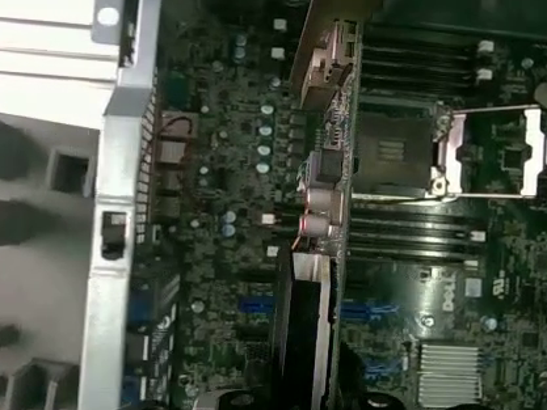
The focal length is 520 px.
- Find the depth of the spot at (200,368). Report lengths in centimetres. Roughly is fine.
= 36
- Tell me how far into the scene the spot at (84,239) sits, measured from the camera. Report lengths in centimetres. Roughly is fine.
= 37
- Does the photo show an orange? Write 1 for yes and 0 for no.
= 0
